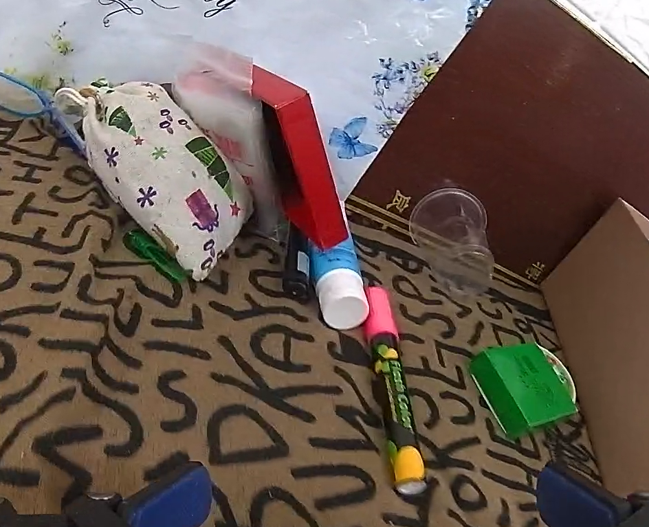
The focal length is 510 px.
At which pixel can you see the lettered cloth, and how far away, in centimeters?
[37, 357], 19.4 centimeters

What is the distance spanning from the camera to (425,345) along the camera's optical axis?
1.075ft

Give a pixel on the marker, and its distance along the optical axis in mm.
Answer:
(395, 388), 265 mm

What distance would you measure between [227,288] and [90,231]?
8.5 centimetres

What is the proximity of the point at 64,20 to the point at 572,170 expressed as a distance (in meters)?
0.437

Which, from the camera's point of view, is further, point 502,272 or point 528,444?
point 502,272

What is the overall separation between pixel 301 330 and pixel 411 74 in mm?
210

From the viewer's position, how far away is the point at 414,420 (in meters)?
0.252

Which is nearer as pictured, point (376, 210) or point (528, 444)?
point (528, 444)

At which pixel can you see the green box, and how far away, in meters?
[521,388], 0.303 meters

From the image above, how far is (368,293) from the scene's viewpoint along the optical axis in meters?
0.326

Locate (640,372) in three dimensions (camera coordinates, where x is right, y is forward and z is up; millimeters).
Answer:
(221, 302, -70)

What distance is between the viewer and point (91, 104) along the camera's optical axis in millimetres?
287

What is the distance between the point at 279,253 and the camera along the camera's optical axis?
1.111ft

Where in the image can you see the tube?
(335, 281)

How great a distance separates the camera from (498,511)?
237 mm

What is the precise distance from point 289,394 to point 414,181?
0.233 metres

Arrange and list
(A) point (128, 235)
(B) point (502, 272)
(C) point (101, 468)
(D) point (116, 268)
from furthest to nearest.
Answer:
(B) point (502, 272) → (A) point (128, 235) → (D) point (116, 268) → (C) point (101, 468)

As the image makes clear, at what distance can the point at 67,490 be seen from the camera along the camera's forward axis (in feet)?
0.509

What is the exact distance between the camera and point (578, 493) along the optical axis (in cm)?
10.2

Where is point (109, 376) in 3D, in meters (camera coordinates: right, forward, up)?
(-0.095, 0.206, -0.046)

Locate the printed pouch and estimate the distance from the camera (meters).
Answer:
[166,178], 0.274 meters

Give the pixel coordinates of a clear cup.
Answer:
[452, 243]
